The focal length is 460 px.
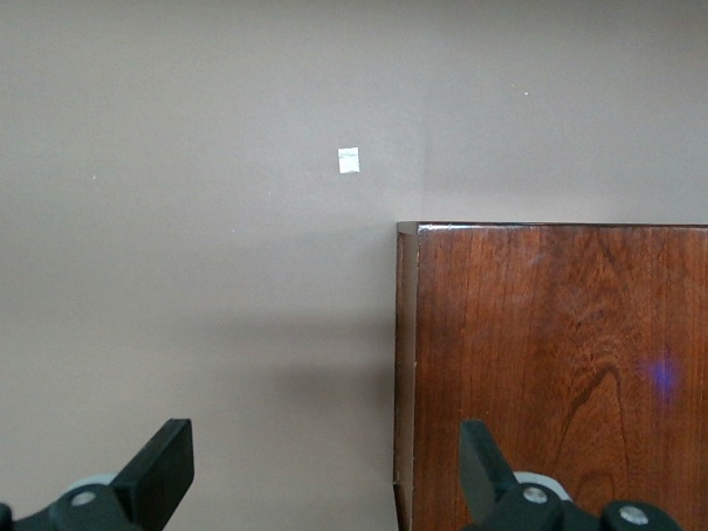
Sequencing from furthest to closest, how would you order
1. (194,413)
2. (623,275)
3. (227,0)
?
(194,413)
(227,0)
(623,275)

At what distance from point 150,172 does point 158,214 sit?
5.2cm

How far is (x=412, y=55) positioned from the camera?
54.2cm

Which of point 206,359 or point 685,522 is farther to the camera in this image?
point 206,359

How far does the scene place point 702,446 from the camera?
0.367 meters

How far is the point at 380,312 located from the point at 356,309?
31mm

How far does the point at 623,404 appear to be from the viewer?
363 millimetres

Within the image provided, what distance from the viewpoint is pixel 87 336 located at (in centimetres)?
57.2

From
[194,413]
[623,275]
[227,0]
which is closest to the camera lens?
[623,275]

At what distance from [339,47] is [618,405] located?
475 mm

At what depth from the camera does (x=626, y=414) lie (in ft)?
1.195

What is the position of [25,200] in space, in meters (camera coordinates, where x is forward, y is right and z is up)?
(0.557, -0.407, 0.080)

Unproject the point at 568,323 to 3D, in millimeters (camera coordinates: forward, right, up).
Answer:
(357, 170, -46)

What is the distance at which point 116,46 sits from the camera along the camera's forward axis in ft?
1.776

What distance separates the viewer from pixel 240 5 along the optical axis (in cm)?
53.6

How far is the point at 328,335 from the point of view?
1.874 ft

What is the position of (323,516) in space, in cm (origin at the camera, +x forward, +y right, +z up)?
(59.1, -4.0, -32.9)

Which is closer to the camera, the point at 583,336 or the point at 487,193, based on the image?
the point at 583,336

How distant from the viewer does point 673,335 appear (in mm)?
359

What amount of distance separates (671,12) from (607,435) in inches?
19.90

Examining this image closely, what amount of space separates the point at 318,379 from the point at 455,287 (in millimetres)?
284

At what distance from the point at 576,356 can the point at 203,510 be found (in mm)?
506

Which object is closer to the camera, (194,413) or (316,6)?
(316,6)
